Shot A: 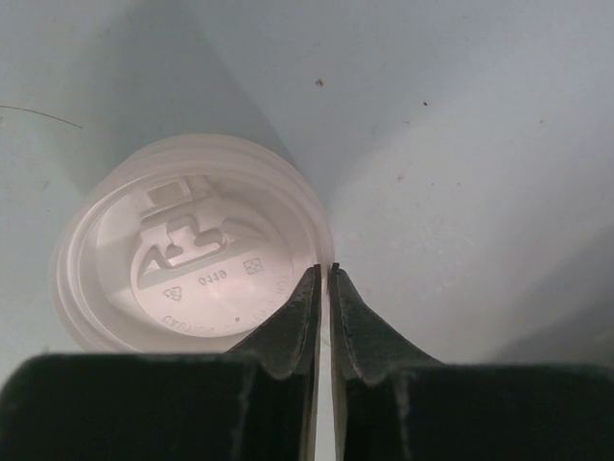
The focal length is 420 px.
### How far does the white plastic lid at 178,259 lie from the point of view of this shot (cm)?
About 15.2cm from the camera.

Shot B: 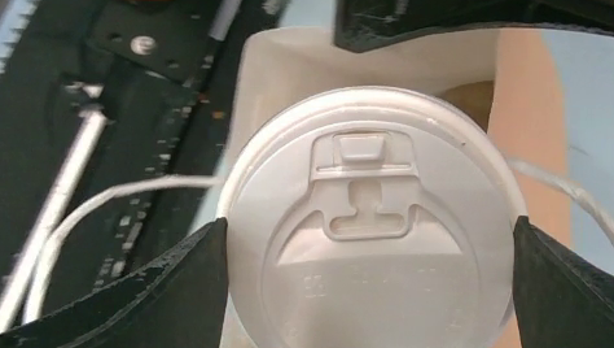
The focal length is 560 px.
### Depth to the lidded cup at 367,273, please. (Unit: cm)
The lidded cup at 367,273 sits about 14.5cm away.

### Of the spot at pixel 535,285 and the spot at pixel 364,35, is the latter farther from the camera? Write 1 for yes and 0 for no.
1

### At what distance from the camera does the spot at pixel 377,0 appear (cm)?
Close to 19.0cm.

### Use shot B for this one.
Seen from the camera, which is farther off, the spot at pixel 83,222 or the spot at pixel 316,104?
The spot at pixel 83,222, it's more distant.

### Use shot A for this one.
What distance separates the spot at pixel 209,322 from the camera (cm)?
Depth: 16.5cm.

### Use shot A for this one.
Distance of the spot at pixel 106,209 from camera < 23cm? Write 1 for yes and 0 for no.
1

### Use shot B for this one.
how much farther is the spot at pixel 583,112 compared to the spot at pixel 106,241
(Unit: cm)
It's 12.9cm deeper.

